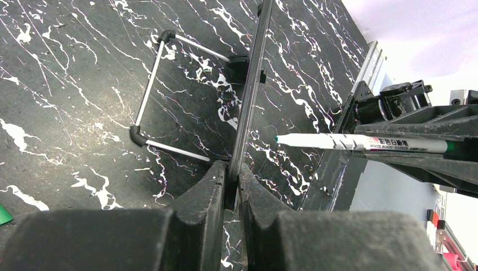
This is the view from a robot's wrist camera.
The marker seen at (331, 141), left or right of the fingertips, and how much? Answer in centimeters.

right by 6cm

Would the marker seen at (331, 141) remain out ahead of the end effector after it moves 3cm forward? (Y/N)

N

